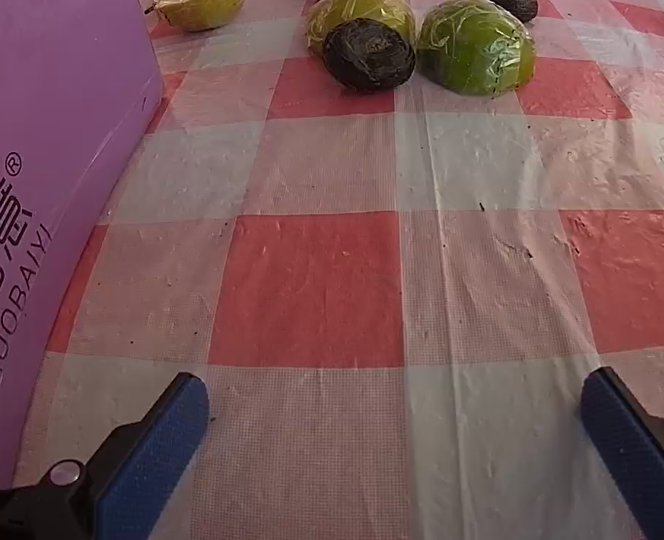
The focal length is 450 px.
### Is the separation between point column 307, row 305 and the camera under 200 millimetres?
yes

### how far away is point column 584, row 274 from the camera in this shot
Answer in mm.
127

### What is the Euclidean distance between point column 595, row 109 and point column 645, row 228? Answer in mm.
72

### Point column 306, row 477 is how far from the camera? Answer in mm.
106

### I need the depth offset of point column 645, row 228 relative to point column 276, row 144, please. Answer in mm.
-45

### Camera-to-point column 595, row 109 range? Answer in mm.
173

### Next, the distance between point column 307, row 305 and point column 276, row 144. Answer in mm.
77

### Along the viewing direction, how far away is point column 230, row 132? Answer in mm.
188

